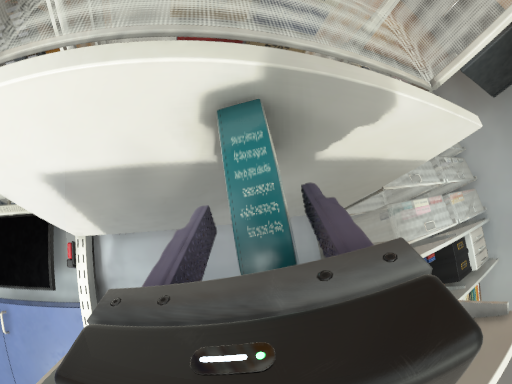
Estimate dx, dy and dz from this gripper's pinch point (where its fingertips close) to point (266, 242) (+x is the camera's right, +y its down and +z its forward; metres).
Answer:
(0.004, 0.013, -0.062)

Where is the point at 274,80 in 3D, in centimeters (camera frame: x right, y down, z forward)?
(1.1, -6.7, 13.6)

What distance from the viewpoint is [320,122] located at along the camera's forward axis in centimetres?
19.0

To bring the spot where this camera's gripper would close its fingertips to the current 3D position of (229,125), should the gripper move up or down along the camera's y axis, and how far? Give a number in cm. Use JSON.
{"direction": "up", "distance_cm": 5.4}

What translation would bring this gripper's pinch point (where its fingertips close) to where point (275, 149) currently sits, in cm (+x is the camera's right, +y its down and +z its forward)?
(1.7, -5.3, 3.8)

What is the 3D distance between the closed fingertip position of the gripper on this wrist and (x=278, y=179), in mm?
58

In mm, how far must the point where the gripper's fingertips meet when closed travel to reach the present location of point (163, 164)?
96

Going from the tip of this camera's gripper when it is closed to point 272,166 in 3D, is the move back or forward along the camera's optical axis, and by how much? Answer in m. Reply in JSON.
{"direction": "back", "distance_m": 0.051}

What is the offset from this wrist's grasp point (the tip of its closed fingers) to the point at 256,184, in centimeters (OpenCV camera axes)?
(-0.1, -1.7, -5.2)

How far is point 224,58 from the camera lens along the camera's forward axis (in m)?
0.115

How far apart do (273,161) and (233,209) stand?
0.035m

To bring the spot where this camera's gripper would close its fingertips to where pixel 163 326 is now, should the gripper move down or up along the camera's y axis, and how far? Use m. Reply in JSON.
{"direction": "down", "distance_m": 0.025}

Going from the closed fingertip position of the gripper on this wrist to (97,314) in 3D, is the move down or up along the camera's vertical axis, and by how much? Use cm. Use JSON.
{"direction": "down", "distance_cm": 2.9}

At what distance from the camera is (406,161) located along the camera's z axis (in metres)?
0.322

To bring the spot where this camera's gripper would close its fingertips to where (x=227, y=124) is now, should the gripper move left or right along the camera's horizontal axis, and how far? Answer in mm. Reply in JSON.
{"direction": "left", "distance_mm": 19}

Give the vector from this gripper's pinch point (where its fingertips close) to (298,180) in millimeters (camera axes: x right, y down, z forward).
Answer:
(55, -28, 134)

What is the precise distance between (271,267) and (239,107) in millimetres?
99

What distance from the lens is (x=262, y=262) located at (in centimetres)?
12.1

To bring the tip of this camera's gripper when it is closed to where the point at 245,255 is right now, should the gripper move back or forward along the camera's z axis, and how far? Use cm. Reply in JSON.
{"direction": "back", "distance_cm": 6.2}

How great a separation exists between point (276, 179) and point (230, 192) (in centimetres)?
2.6
